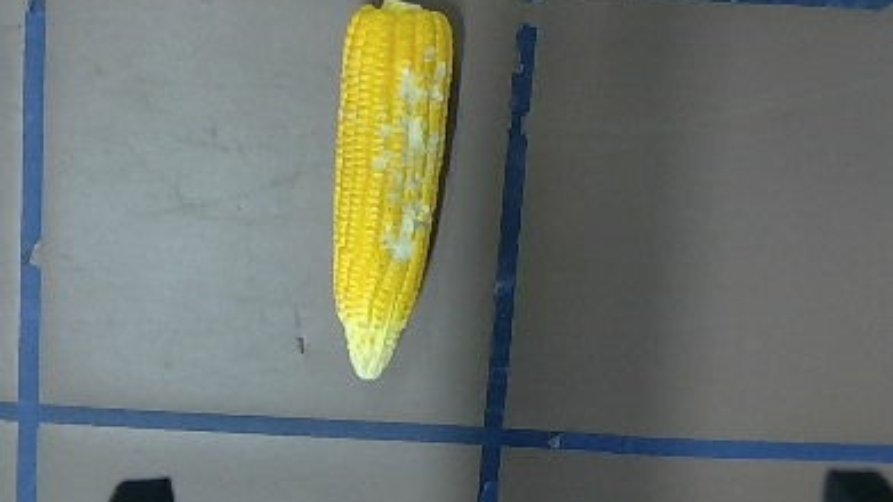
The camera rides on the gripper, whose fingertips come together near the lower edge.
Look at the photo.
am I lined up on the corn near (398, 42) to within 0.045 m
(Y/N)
N
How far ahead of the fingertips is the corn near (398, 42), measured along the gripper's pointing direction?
326 mm
